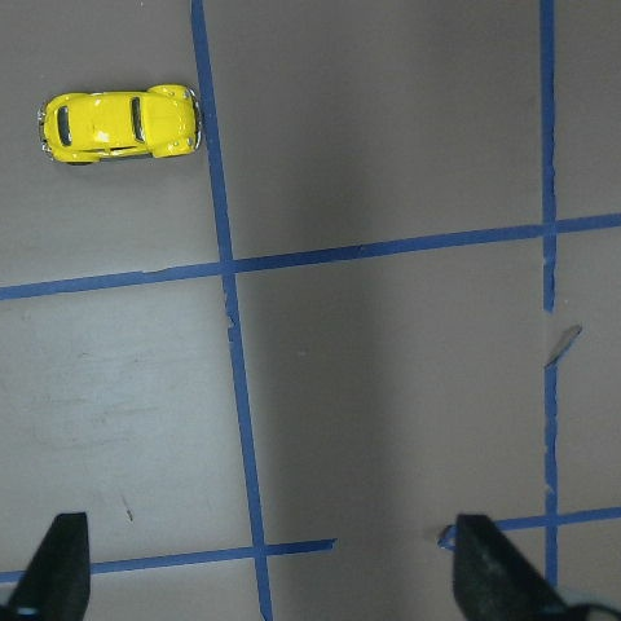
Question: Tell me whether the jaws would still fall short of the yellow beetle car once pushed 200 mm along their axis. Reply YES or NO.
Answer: YES.

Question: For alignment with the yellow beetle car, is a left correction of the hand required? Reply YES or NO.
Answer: YES.

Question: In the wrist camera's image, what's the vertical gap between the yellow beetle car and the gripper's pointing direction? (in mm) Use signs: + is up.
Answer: +158

